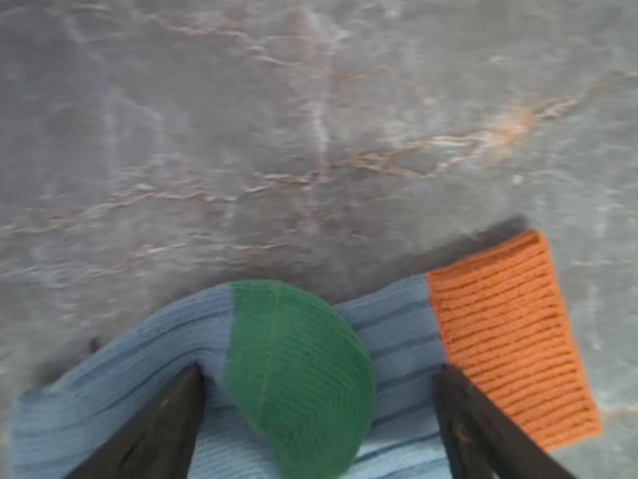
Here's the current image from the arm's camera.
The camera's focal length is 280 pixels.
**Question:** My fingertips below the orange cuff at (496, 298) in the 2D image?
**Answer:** Yes

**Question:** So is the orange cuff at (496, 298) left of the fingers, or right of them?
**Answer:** Right

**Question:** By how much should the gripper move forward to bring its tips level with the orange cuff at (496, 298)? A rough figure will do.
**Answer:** About 1 cm

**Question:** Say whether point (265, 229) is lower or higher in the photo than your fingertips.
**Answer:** Higher

